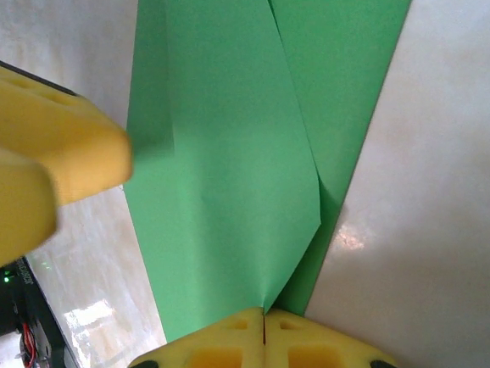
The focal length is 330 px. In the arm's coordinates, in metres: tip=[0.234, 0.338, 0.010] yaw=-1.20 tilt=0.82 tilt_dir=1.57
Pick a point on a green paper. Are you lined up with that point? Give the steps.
Green paper: at (222, 192)
Going straight down, the gripper lands at: (268, 322)
Error right in the picture ≈ -0.015 m
Error up in the picture ≈ 0.037 m
Picture right, in the arm's axes = (cos(yaw), sin(yaw)) = (cos(-1.20), sin(-1.20)) = (0.362, -0.932)
Picture up, in the arm's axes = (-sin(yaw), cos(yaw)) = (0.932, 0.362)
Move = error right * picture right + error up * picture up = -0.015 * (0.362, -0.932) + 0.037 * (0.932, 0.362) = (0.029, 0.027) m
New position = tip + move = (0.234, 0.338) + (0.029, 0.027) = (0.263, 0.365) m
Length of the move = sqrt(0.029^2 + 0.027^2) = 0.040 m
Lined up (within 0.02 m)? 0.040 >= 0.02, so no
